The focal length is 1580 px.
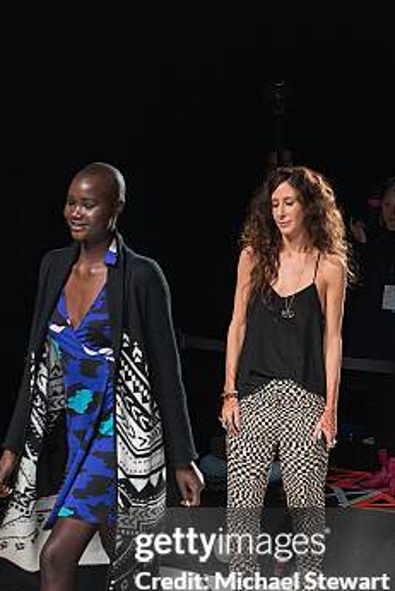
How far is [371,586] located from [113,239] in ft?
6.62

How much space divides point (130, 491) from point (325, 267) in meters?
1.08

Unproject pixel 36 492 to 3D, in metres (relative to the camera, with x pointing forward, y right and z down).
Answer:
(4.29, -0.44, 0.54)

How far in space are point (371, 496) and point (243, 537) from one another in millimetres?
1987

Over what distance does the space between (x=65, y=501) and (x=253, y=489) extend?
1024 millimetres

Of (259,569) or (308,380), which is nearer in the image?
(308,380)

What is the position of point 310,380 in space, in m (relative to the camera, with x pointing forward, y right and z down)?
(4.88, 0.35, 0.26)

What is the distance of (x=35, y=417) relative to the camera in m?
4.24

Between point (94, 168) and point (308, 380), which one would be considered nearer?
point (94, 168)

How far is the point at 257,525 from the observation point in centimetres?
505

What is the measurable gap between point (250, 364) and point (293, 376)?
0.15 metres

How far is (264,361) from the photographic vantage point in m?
4.91

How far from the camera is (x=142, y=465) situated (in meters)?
4.21

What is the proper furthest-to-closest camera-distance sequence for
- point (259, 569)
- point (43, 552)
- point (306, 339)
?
point (259, 569) → point (306, 339) → point (43, 552)

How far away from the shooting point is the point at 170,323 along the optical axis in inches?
167

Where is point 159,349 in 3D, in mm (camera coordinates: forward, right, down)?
(4198, -100, 143)

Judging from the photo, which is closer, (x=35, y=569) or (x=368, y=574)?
(x=35, y=569)

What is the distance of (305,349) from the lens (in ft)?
16.0

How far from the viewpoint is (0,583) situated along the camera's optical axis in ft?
14.4

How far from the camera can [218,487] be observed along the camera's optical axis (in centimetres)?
665

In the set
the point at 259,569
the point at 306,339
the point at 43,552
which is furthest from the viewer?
the point at 259,569

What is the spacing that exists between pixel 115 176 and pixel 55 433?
0.72 m

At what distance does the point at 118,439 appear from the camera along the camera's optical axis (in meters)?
4.18
